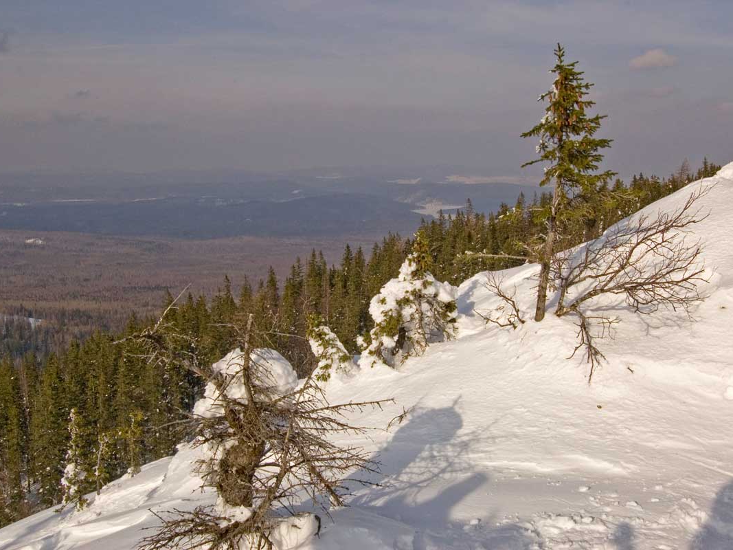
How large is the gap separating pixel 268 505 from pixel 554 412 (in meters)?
9.35

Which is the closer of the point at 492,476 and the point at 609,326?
the point at 492,476

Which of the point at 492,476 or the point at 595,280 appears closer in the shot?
the point at 492,476

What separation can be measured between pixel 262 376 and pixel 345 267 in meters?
64.9

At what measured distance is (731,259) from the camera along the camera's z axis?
1771 centimetres

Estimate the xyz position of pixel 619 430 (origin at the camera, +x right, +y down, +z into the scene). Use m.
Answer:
(6.06, 3.71, 12.09)

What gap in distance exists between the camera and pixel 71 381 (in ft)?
146

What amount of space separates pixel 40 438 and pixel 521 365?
137ft

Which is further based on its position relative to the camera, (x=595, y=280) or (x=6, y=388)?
(x=6, y=388)

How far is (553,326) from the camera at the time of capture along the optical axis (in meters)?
16.6

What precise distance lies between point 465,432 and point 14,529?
2002cm

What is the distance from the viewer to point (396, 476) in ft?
37.7

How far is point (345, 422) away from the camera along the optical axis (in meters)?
19.3

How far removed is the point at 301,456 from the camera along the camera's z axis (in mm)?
6626

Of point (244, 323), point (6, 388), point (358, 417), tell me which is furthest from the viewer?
point (6, 388)

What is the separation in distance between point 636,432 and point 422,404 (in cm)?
664

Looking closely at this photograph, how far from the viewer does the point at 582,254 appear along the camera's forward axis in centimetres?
2759

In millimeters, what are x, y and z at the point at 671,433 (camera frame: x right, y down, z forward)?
(7007, 3641, 11604)

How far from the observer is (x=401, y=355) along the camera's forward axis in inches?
976

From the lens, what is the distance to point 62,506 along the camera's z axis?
105 ft

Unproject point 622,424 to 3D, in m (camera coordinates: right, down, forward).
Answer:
(6.25, 3.64, 12.32)

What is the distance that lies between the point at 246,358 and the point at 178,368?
142 feet

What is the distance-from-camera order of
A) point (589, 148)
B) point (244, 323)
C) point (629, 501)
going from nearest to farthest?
point (244, 323)
point (629, 501)
point (589, 148)
